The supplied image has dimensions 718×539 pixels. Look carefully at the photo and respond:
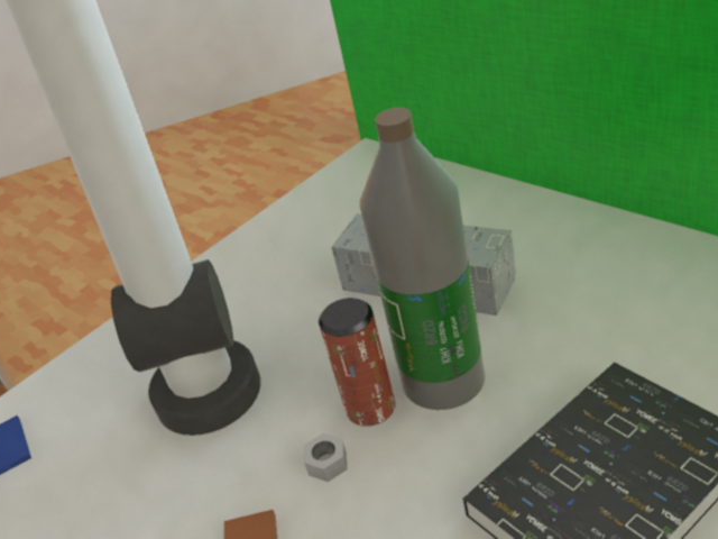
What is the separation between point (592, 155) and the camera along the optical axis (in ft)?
3.29

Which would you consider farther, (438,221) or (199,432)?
(199,432)

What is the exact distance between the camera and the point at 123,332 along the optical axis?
78.1 centimetres

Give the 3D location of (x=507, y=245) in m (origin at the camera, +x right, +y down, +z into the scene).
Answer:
(0.167, -0.027, 0.911)

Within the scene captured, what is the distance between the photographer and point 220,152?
2807 mm

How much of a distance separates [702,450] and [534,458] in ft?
0.46

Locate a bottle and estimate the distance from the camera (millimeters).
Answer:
[422, 267], 707 millimeters

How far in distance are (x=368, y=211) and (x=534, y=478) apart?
0.894 ft

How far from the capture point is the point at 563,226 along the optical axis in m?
1.02

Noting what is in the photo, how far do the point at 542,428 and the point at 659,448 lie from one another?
10.0 cm

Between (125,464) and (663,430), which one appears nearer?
(663,430)

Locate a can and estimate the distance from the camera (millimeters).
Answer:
(357, 361), 760 millimeters

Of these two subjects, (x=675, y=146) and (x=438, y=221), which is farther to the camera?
(x=675, y=146)

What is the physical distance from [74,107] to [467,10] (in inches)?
20.77

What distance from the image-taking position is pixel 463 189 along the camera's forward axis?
3.699 ft

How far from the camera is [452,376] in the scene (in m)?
0.79

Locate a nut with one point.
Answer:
(329, 465)

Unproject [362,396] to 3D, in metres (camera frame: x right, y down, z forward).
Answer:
(0.004, 0.125, 0.789)

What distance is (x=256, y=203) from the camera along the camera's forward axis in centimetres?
248.4

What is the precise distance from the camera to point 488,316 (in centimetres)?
91.5
